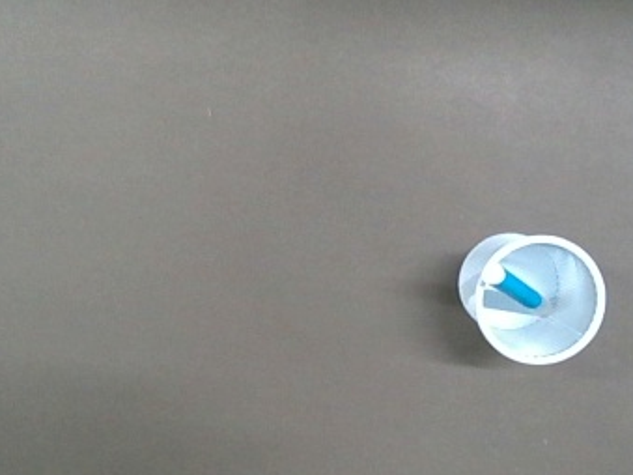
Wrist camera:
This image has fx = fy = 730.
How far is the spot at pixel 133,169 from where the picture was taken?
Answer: 0.594 meters.
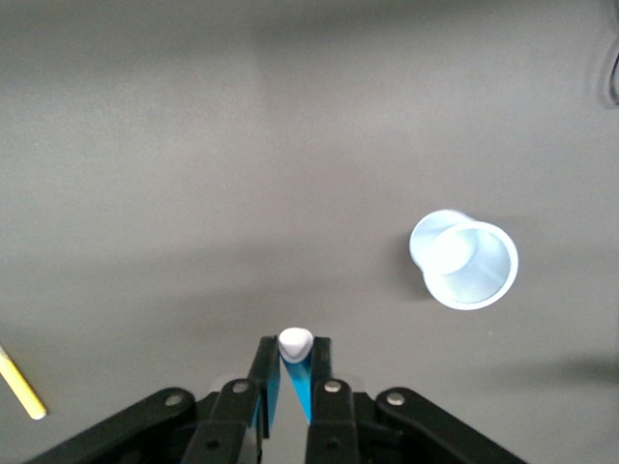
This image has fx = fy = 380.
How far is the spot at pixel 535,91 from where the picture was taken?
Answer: 0.411 meters.
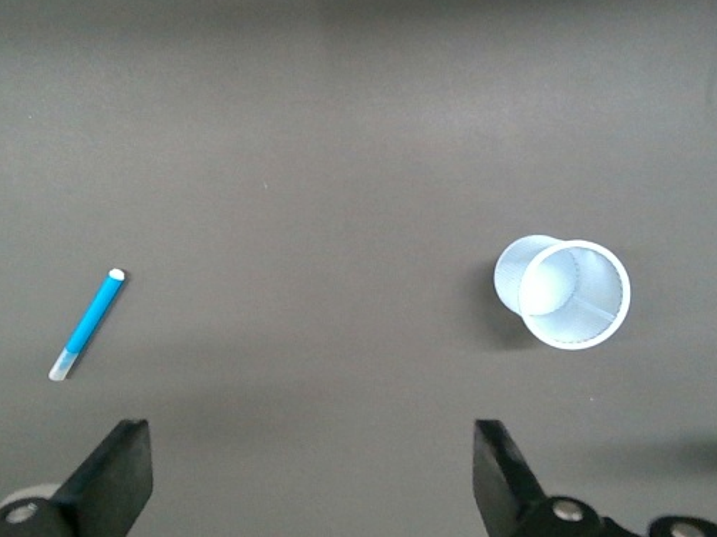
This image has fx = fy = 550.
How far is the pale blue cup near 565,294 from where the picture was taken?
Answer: 0.537 meters.
